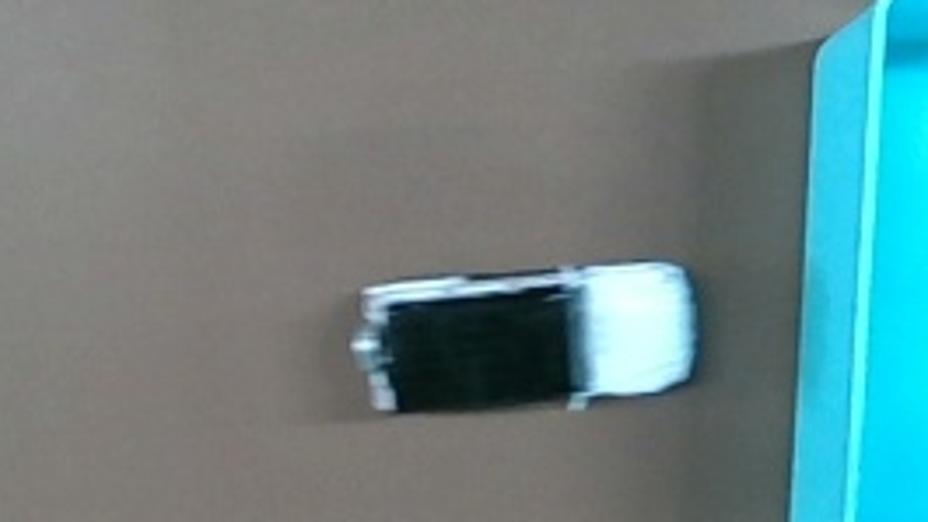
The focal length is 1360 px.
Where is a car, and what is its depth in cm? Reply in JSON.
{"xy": [572, 338], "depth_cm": 52.5}
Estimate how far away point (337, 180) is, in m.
0.556
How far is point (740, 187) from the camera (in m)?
0.552
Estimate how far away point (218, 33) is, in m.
0.549
